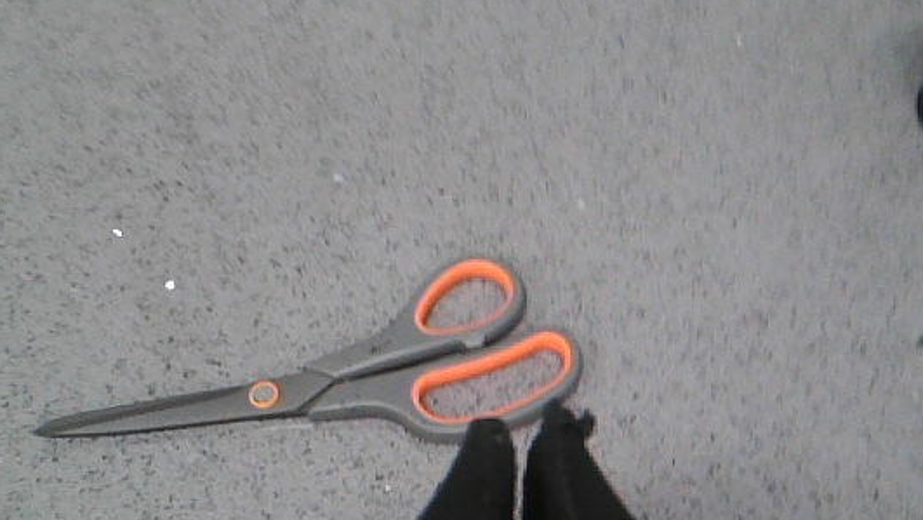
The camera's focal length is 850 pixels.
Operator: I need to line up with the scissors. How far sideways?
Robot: 5.2 cm to the left
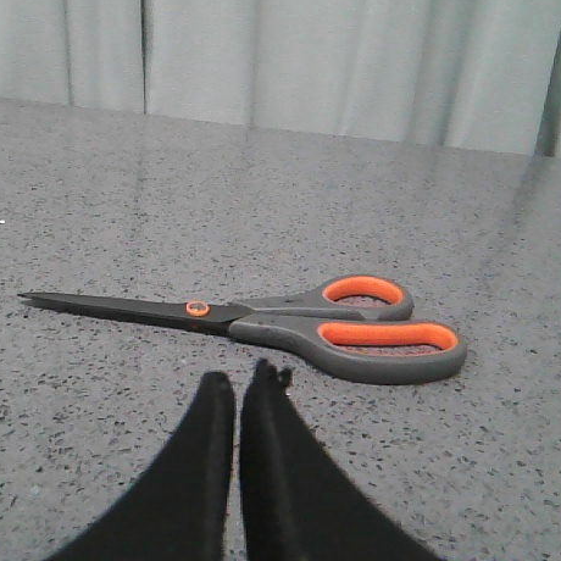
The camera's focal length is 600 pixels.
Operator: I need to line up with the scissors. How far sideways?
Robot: 5.3 cm to the right
